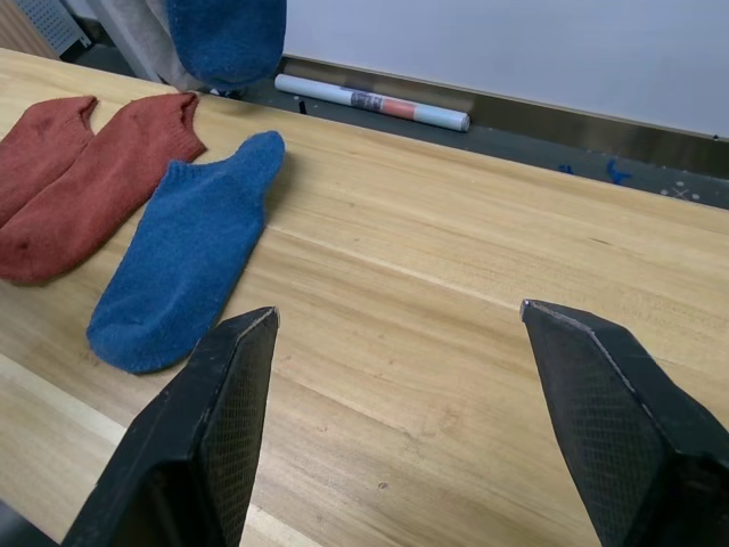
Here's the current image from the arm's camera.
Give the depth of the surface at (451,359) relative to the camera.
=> 22.5 centimeters
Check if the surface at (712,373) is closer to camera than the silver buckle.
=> no silver buckle visible
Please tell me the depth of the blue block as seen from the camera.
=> not in frame
